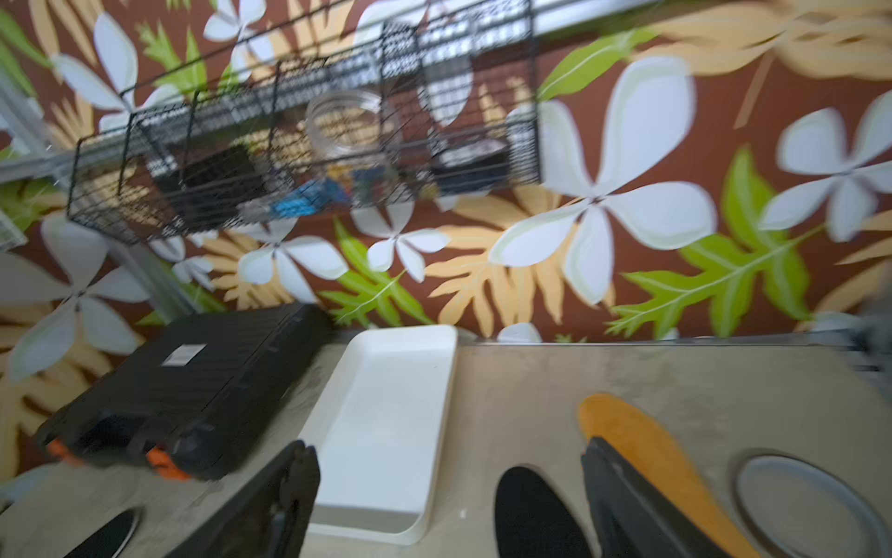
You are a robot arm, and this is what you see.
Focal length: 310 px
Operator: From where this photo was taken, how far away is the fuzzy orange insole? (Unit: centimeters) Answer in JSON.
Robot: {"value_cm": 35.4}
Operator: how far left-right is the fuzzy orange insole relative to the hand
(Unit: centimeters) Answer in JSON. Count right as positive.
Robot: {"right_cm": 18.8}
